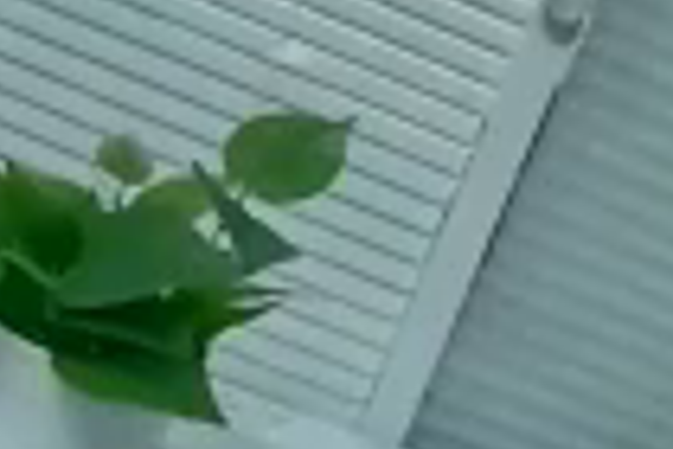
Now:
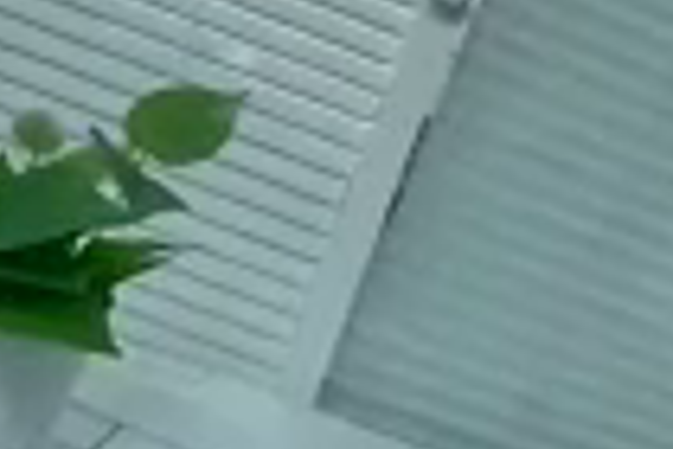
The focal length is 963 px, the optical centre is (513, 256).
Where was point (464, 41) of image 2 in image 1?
[573, 64]
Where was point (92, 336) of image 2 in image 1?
[190, 401]
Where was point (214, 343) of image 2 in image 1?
[299, 378]
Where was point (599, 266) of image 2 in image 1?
out of view
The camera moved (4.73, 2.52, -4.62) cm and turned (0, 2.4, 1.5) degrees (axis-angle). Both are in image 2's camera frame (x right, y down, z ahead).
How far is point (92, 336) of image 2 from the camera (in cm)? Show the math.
Same point in image 1: (190, 401)
Lens distortion: too large to triangulate
Depth by eye ≈ 41.5 cm
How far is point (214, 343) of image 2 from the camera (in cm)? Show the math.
Same point in image 1: (299, 378)
Lens distortion: small
Corrected for the turn = (299, 378) rotated by (0, -2.4, -1.5) degrees = (260, 385)
Disparity in x = 260 − 214 = 46 px
Pixels from centre = 260 − 513 = -253 px
Depth = (focal length × move right − pixels from centre × move ahead) ÷ disparity = (963 × 4.73 − (-253) × (-4.62)) ÷ 46 = (4554.99 − 1168.86) ÷ 46 = 3386.13 ÷ 46 = 73.6 cm
